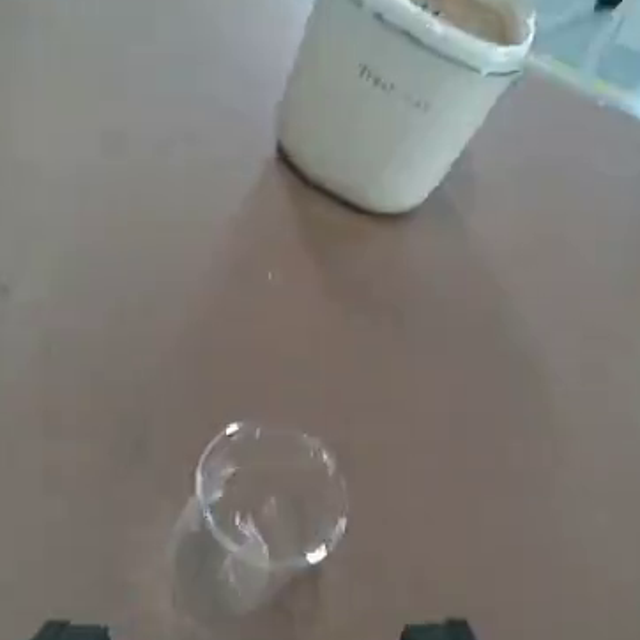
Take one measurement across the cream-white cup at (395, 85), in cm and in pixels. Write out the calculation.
Actual span ≈ 12.6 cm
Endpoints: (298, 53), (487, 116)
Apparent span = sqrt((487 - 298)^2 + (116 - 53)^2) = 199 px
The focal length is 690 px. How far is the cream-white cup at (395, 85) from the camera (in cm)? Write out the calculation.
Distance from the camera = focal length * actual span / apparent span = 690 * 12.6 / 199 = 43.7 cm
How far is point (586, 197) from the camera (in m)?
0.624
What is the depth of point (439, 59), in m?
0.384
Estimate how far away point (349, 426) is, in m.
0.377
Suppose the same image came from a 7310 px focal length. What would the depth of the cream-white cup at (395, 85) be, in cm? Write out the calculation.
Distance from the camera = focal length * actual span / apparent span = 7310 * 12.6 / 199 = 462.8 cm
